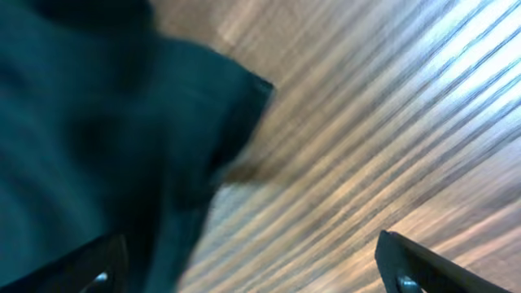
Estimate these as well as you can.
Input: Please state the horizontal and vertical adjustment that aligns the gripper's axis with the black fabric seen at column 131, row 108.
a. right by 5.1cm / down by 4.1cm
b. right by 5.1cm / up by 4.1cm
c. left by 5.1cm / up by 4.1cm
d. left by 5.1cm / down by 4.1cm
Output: c.
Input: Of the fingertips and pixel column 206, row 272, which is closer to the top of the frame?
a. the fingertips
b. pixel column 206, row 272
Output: a.
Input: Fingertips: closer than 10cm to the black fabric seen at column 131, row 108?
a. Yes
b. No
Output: a.
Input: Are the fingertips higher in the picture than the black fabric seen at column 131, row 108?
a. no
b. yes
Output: a.
